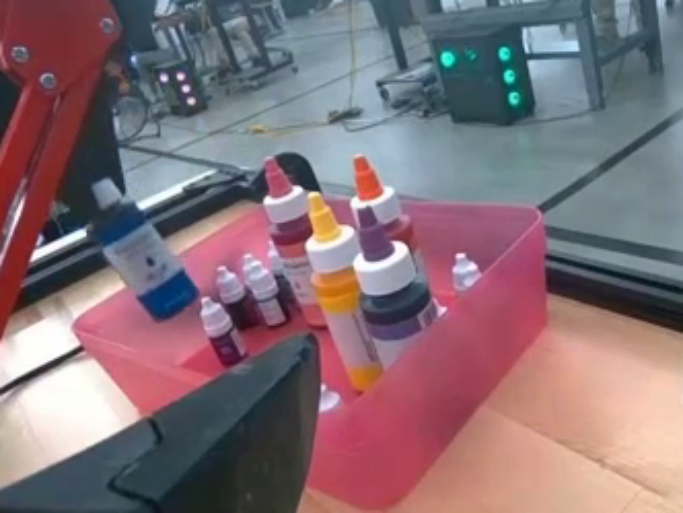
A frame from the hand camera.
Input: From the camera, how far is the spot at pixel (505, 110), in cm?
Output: Around 293.3 centimeters
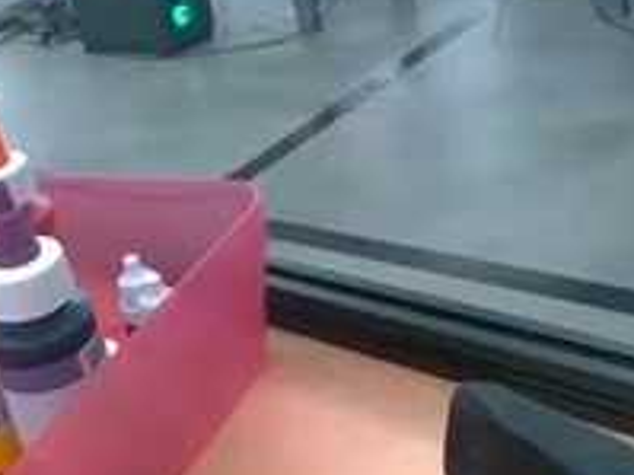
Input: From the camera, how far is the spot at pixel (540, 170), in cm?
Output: Around 219.6 centimeters
